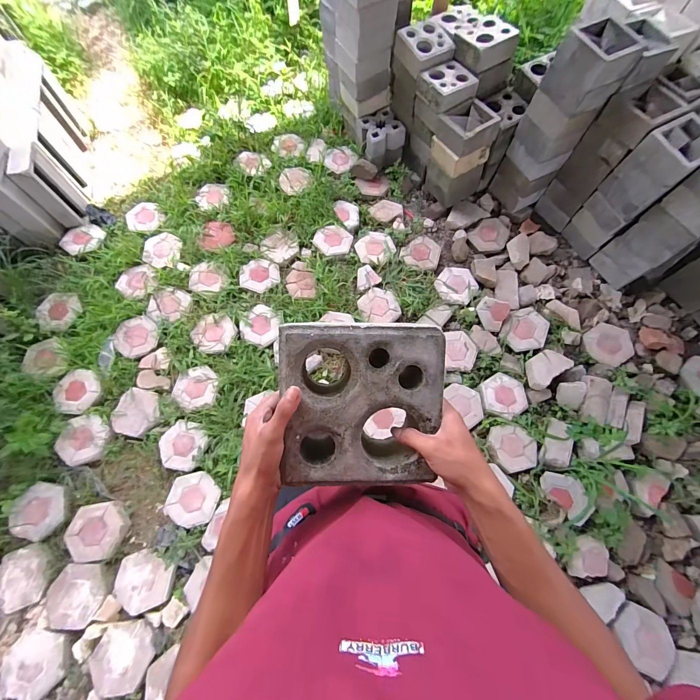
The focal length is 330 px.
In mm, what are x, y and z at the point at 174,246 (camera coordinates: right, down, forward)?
(-901, -532, 1714)

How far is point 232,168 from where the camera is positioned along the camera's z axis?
185.7 centimetres

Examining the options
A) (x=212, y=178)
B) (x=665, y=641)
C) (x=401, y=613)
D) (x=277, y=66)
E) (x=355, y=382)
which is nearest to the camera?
(x=401, y=613)

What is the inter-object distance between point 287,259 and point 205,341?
581 millimetres

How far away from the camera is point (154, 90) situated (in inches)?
77.81

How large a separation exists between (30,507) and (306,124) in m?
2.291

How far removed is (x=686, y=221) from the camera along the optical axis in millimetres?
1301

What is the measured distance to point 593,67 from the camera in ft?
3.760

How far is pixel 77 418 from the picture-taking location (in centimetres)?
140.7

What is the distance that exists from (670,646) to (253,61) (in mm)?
3480

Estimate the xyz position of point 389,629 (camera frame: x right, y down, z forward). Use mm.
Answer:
(25, 176, 211)

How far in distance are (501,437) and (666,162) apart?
1.183 metres

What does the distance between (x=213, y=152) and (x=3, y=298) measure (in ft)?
4.001

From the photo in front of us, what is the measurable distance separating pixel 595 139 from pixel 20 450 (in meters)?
2.572

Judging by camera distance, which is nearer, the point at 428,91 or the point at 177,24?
the point at 428,91

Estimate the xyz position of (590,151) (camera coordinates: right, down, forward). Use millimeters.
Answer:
(1024, -847, 1424)

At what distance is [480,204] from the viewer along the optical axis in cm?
180.2

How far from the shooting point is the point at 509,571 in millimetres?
355

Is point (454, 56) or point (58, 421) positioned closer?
point (58, 421)

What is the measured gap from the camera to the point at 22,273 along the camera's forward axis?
1524 mm

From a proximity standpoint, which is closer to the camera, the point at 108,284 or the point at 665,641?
the point at 665,641

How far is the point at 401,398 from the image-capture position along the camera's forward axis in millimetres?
403

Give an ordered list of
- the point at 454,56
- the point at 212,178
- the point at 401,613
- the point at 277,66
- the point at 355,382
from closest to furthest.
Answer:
the point at 401,613
the point at 355,382
the point at 454,56
the point at 212,178
the point at 277,66
